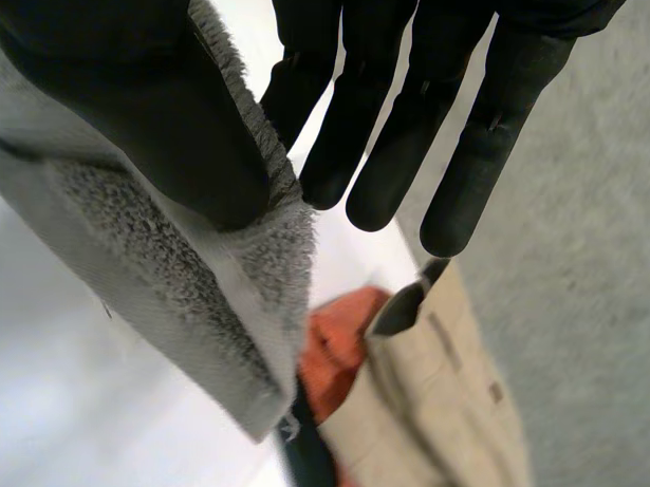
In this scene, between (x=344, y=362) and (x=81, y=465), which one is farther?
(x=344, y=362)

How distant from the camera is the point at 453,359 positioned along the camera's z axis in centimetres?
30.3

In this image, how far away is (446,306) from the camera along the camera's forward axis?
1.095 ft

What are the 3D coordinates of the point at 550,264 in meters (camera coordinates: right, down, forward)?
(0.330, 0.031, 0.614)

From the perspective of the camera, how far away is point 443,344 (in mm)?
301

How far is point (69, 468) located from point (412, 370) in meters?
0.211

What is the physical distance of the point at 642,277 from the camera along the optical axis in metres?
0.560

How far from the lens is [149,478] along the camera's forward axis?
25.4 cm

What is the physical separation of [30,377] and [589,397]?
28.91 inches

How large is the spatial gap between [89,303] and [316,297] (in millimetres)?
234

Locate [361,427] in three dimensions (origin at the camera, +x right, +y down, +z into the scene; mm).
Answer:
(25, 123, 278)

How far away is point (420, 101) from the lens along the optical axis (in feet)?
0.418

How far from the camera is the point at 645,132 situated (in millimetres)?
507

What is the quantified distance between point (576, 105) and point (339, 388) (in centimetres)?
47.6

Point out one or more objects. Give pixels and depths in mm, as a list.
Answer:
- beige garment (452, 406): 295 mm
- orange garment (336, 347): 310 mm

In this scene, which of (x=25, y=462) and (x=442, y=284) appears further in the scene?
(x=442, y=284)

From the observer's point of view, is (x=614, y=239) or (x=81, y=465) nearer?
(x=81, y=465)

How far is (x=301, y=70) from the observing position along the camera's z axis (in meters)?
0.128
